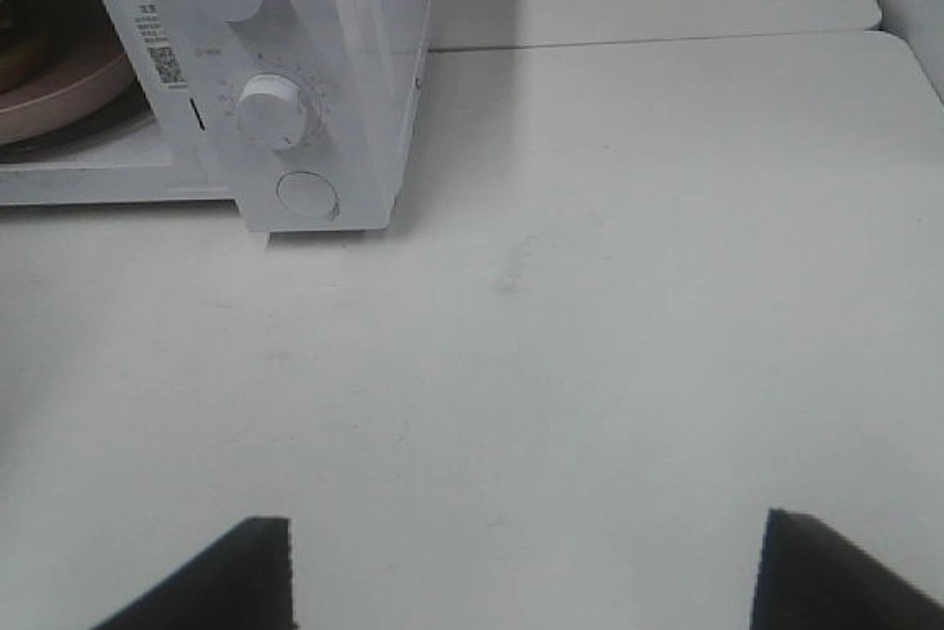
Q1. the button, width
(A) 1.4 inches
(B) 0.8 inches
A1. A

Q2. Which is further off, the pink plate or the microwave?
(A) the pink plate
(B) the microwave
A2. A

